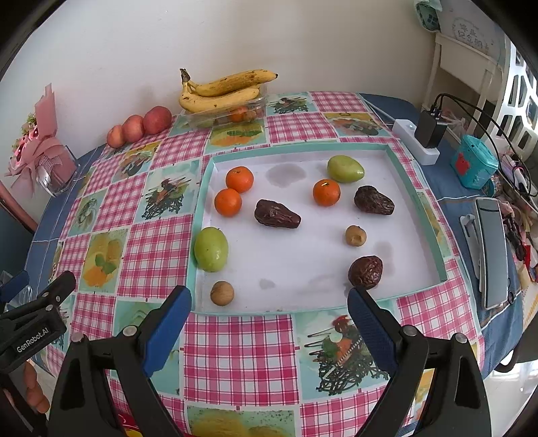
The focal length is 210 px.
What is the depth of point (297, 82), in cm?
40.7
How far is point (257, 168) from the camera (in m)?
0.29
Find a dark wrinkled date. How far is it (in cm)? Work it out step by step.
Pixel: (269, 213)
Opposite edges: (255, 209), (300, 222)
Apparent size = sqrt((300 - 255)^2 + (222 - 209)^2) = 47 px
Actual size: about 5.1 cm
Depth = focal length * actual size / apparent size = 210 * 5.1 / 47 = 22.8 cm
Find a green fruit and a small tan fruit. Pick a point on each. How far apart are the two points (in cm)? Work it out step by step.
Green fruit: at (212, 243), depth: about 20.2 cm
Small tan fruit: at (223, 293), depth: about 18.7 cm
Difference in the image plane: about 4.9 cm
Depth difference = 20.2 - 18.7 = 1.5 cm
Straight-line distance = sqrt(difference in the image plane^2 + depth difference^2) = sqrt(4.9^2 + 1.5^2) = 5.1 cm
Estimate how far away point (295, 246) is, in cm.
22.4
